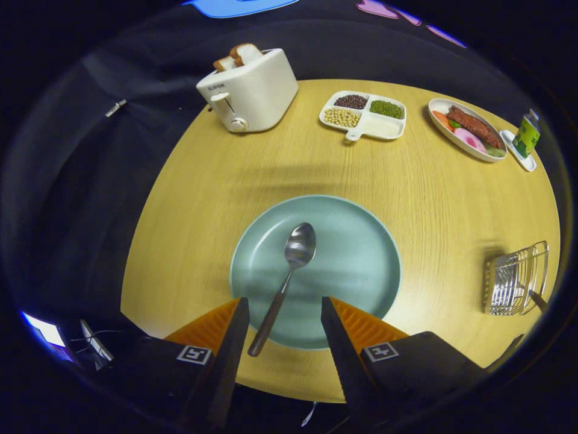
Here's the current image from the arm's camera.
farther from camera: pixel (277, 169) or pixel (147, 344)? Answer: Pixel (277, 169)
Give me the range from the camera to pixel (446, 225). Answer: 20.3 cm
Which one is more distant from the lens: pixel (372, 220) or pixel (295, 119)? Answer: Pixel (295, 119)
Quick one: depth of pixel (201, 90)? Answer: 25.7 cm
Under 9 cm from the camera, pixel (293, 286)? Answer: No
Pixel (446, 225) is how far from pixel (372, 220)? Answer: 11.6 cm
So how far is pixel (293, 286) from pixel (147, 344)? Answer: 18.3 cm
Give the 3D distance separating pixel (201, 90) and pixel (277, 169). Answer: 22.6 cm
